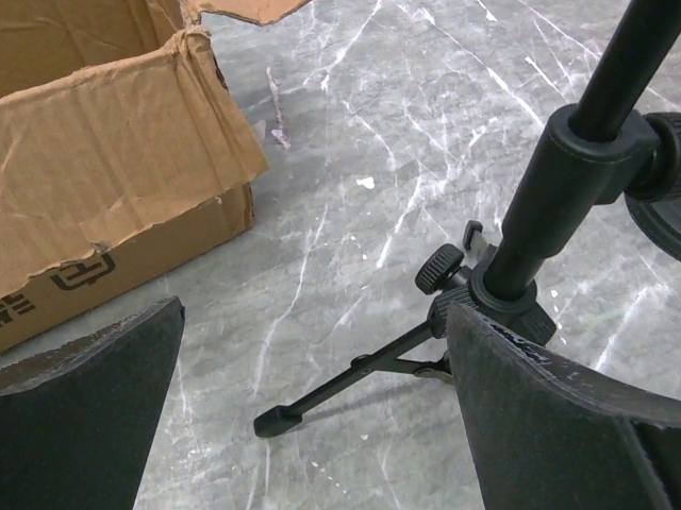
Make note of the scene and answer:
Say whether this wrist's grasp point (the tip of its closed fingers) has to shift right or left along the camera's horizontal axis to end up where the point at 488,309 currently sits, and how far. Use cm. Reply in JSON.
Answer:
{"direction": "right", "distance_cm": 5.9}

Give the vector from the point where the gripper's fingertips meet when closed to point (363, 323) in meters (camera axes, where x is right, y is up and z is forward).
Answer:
(0.021, -0.019, 0.105)

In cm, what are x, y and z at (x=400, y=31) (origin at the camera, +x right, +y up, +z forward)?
(5.6, 20.7, 42.6)

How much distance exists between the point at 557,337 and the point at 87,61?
1.067 feet

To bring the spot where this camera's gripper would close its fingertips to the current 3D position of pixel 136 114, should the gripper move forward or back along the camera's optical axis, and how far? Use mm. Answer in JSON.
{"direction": "forward", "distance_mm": 24}

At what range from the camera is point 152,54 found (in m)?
0.170

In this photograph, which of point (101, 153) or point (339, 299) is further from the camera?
point (339, 299)

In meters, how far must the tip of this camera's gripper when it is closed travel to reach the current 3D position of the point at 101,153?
0.102

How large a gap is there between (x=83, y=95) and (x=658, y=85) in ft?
1.395

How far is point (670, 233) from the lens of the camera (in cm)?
28.0

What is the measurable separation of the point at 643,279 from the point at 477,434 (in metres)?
0.212

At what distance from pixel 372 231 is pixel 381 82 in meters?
0.156

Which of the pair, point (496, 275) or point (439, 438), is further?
point (439, 438)

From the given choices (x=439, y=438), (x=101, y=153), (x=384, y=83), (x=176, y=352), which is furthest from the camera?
(x=384, y=83)

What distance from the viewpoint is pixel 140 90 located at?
17.1 centimetres

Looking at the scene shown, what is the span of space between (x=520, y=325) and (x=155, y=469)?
0.174 meters

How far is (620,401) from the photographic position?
0.239 ft

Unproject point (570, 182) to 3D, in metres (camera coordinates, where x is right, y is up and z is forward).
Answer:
(0.053, 0.017, 0.106)

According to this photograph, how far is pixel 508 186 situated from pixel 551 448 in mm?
259

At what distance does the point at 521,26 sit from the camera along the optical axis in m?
0.433

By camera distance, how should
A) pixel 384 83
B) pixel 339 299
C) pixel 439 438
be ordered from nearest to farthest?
pixel 439 438 → pixel 339 299 → pixel 384 83

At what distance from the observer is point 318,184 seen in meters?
0.314

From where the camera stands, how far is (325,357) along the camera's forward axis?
0.796 ft

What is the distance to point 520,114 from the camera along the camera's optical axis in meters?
0.358

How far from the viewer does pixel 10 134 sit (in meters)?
0.154

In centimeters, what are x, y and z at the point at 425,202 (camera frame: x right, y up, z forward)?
(5.6, 3.5, 30.6)

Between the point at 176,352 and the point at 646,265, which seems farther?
the point at 646,265
